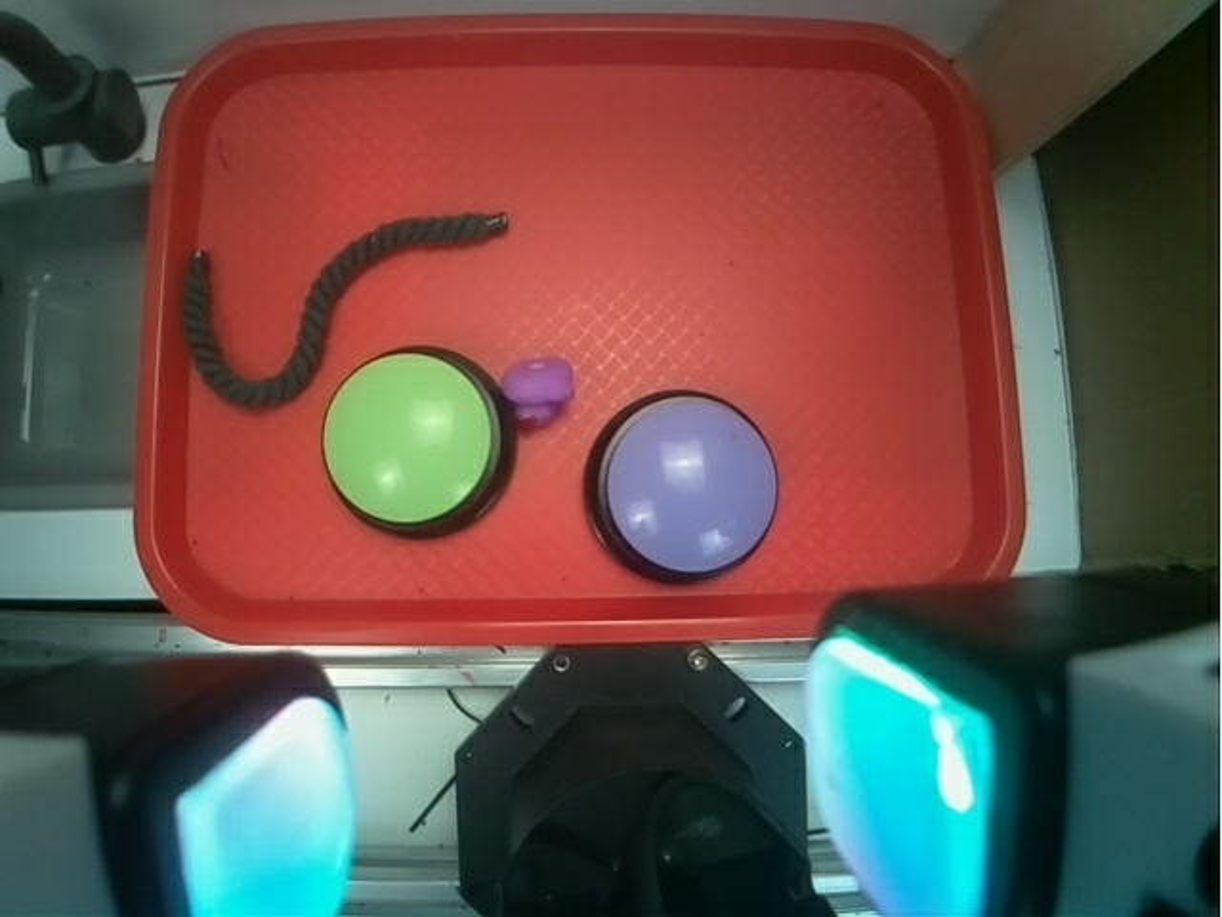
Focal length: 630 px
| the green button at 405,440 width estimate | 73 mm |
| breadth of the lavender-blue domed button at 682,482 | 80 mm |
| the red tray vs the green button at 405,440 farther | the red tray |
